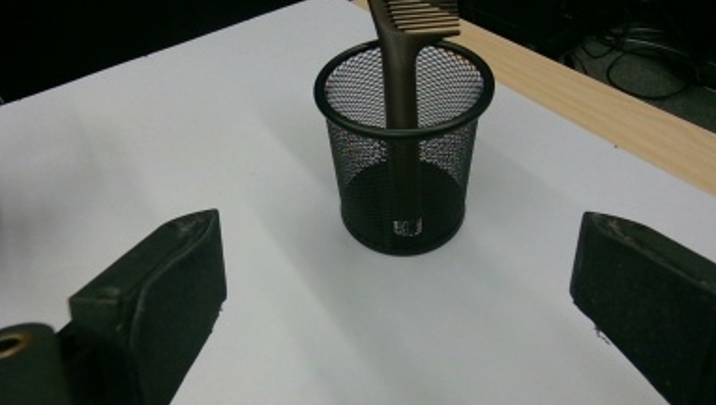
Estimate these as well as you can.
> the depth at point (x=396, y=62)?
215 millimetres
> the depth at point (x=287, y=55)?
435 millimetres
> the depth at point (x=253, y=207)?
292 millimetres
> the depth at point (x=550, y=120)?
326 millimetres
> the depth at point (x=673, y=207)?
257 millimetres
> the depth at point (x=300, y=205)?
289 millimetres
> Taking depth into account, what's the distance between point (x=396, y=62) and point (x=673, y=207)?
202 millimetres
